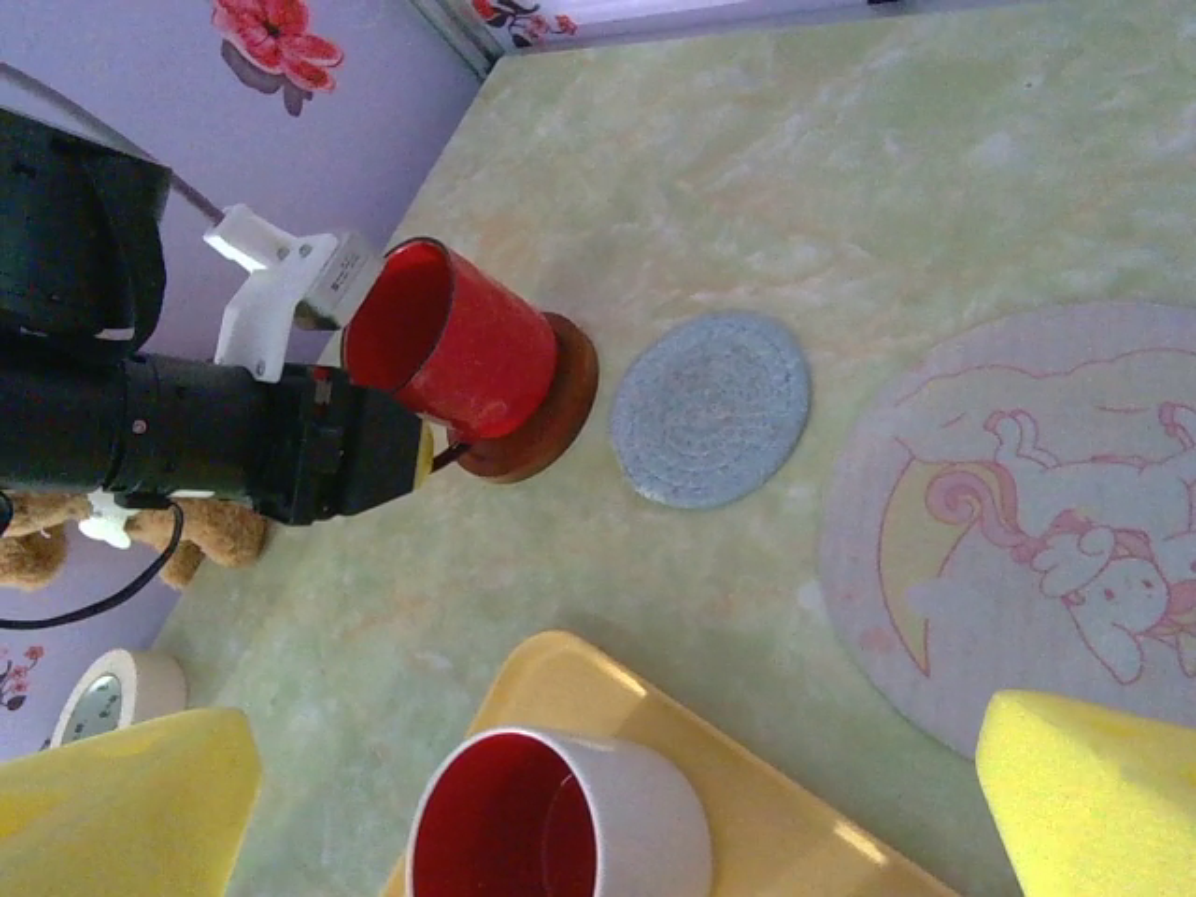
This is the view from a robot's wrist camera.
> Report x, y, z in centimetres for the red cup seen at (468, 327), relative to the camera, with axes x right, y up, z forward.
(-6.6, 5.9, 35.4)
